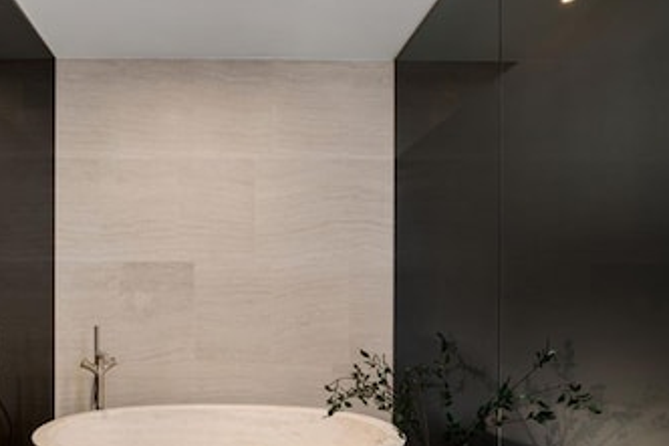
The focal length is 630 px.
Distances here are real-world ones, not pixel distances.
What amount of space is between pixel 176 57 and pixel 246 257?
1240 mm

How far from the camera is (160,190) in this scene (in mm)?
3615

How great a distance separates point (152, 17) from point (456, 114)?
1.56m

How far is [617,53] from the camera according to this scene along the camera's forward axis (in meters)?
1.81

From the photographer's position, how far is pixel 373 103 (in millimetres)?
3902

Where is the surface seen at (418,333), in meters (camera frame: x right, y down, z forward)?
(0.42, 0.58, 3.34)

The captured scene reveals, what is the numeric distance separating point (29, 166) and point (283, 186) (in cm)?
143

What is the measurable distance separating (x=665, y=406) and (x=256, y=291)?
7.96 ft

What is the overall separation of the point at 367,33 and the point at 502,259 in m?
1.67

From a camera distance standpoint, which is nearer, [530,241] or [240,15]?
[530,241]

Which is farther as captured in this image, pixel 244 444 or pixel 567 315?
pixel 244 444

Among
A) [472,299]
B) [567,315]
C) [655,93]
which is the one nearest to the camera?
[655,93]

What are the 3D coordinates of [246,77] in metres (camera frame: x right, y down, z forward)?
(-0.53, -0.85, 3.77)

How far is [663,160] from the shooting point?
5.34ft

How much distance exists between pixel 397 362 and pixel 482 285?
1.25 m

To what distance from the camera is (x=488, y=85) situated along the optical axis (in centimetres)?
258

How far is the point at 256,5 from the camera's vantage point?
3.13 m

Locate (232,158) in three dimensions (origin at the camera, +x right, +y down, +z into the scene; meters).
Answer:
(-0.61, -0.38, 3.71)

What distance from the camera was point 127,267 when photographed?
11.6 feet

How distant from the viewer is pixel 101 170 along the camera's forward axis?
11.7 ft

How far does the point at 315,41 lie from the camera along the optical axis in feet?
11.8

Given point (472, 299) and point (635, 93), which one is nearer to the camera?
point (635, 93)

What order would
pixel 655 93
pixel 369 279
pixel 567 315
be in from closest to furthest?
1. pixel 655 93
2. pixel 567 315
3. pixel 369 279
